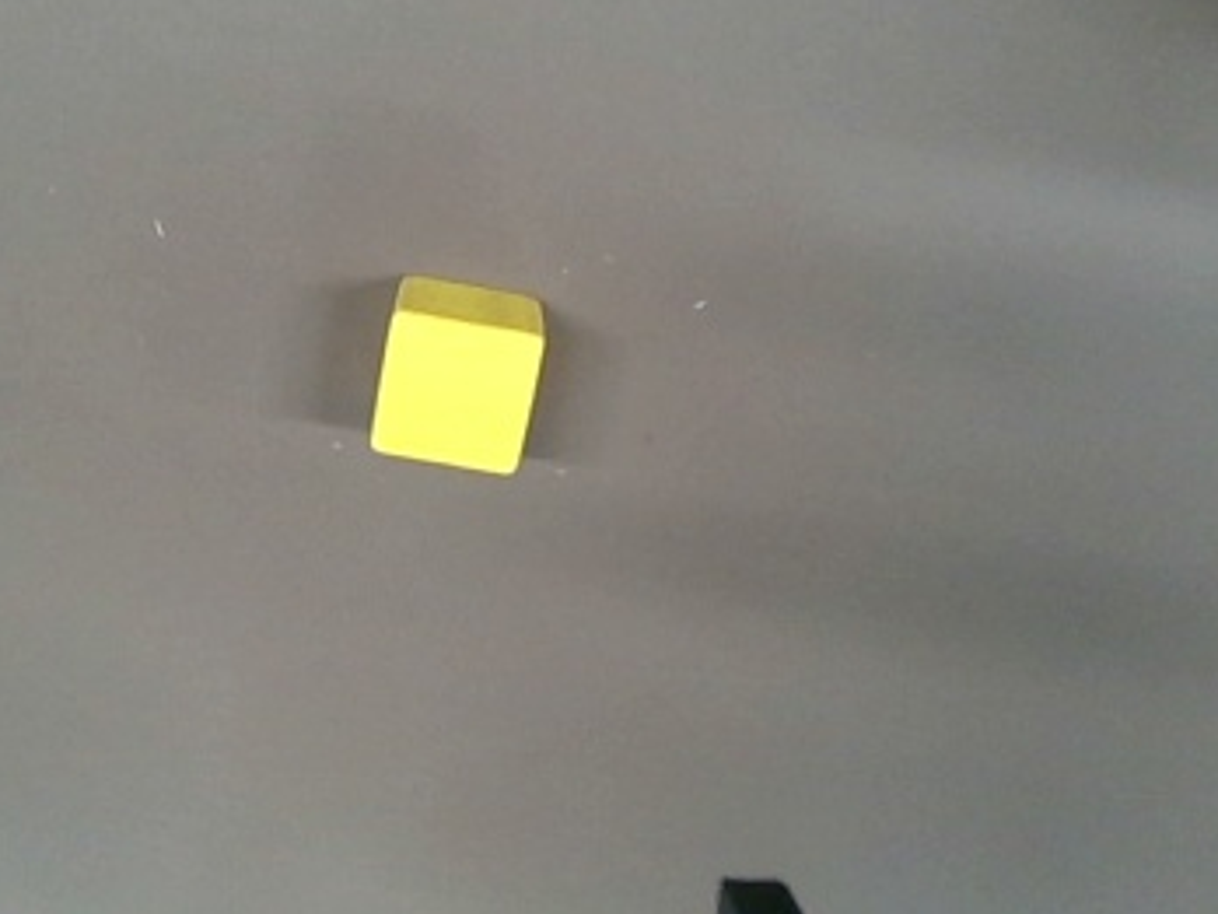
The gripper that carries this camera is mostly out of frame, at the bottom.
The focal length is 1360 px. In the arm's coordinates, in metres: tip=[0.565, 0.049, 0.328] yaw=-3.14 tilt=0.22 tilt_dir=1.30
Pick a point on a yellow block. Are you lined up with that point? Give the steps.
Yellow block: at (463, 351)
Where the gripper would land: (430, 321)
Error right in the image: about 0.011 m
Error up in the image: about -0.010 m
Image right, in the arm's axes = (cos(yaw), sin(yaw)) = (cos(-3.14), sin(-3.14)) = (-1.000, -0.002)
Image up, in the arm's axes = (-sin(yaw), cos(yaw)) = (0.002, -1.000)
Move = error right * image right + error up * image up = 0.011 * (-1.000, -0.002) + (-0.010) * (0.002, -1.000) = (-0.011, 0.010) m
Target = tip + move = (0.565, 0.049) + (-0.011, 0.010) = (0.554, 0.059) m
Length of the move = sqrt((-0.011)^2 + 0.010^2) = 0.015 m
Lined up (within 0.02 m)? 0.015 < 0.02, so yes
